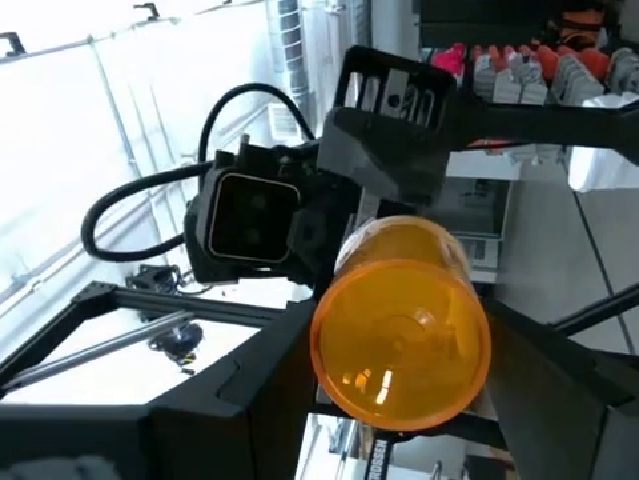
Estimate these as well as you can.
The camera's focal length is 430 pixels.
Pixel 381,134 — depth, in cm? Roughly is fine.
20
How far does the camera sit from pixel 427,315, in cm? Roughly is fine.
9
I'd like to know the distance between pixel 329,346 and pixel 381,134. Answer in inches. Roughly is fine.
5
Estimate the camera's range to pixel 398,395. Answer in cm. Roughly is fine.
9
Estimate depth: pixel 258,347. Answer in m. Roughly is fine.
0.08
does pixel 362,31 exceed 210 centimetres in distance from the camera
yes
